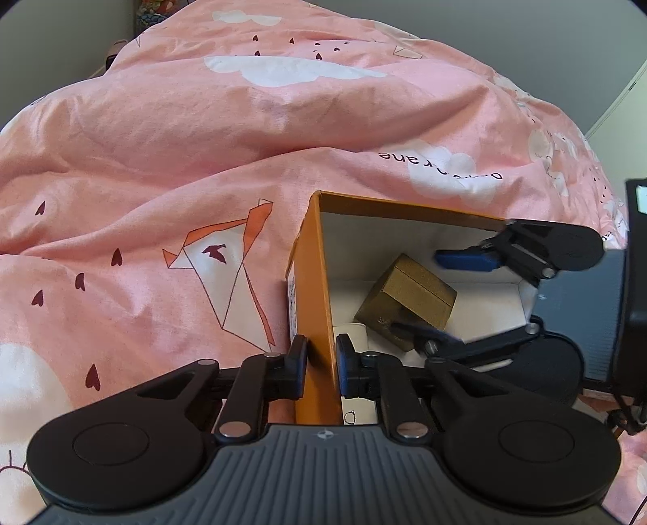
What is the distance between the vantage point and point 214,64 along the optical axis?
278 mm

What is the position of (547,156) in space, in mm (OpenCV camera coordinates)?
(474, -244, 479)

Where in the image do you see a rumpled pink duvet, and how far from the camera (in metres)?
[202,170], 0.254 metres

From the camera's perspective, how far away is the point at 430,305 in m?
0.21

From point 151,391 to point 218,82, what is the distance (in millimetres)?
293

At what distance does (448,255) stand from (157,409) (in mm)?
208

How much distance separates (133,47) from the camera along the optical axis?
0.33 metres

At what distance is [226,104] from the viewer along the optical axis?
9.61 inches

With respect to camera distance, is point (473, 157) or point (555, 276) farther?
point (473, 157)

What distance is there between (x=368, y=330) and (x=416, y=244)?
8.0cm

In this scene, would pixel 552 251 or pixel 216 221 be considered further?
pixel 216 221

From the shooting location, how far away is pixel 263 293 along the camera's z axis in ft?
0.77

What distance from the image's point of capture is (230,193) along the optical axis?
0.24 m

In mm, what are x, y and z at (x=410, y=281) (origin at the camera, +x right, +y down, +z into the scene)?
(63, 8, 215)

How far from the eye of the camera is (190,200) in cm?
22.2

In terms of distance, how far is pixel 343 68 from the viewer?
0.31 m
